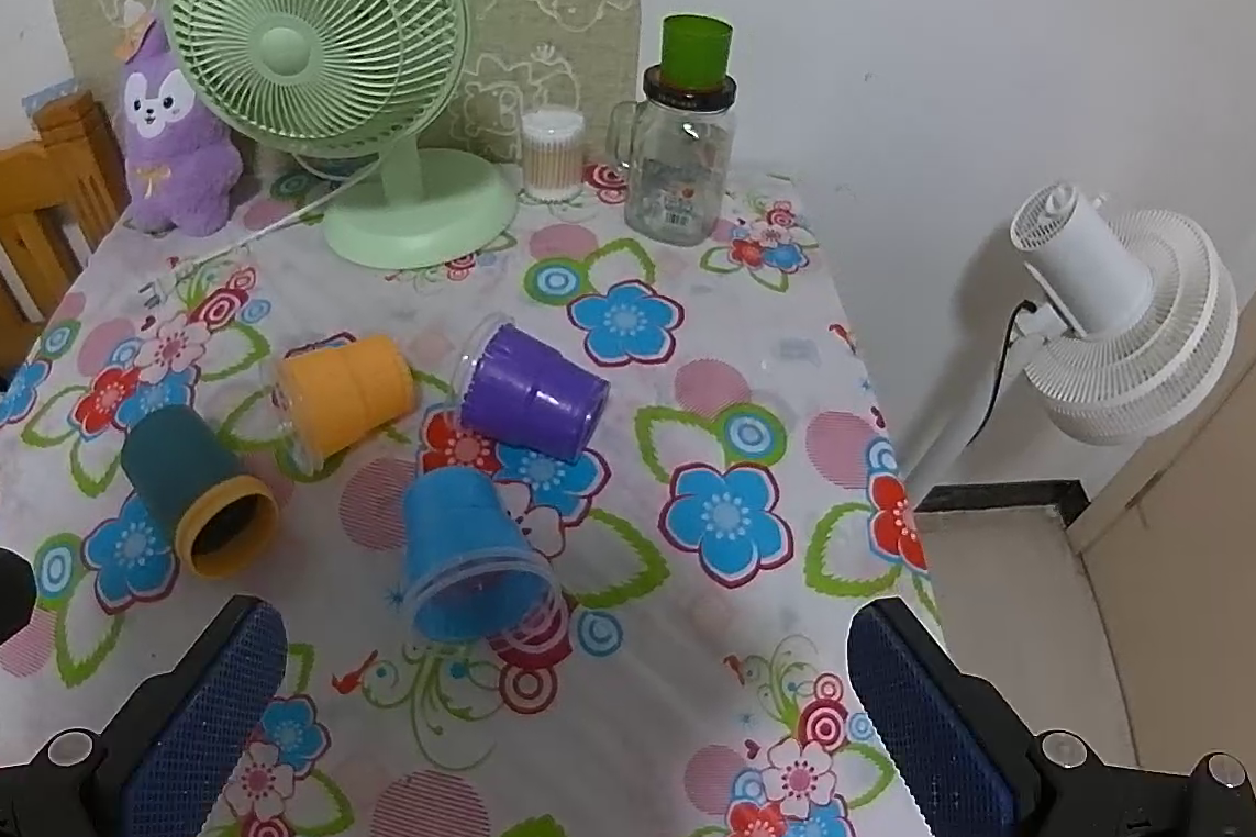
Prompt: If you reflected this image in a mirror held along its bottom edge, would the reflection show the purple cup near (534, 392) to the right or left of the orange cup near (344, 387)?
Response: right

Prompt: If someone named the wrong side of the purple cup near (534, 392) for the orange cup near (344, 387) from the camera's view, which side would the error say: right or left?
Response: right

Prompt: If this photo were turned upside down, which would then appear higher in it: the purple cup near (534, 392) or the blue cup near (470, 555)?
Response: the blue cup

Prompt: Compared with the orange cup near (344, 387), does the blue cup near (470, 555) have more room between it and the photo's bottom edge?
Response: no

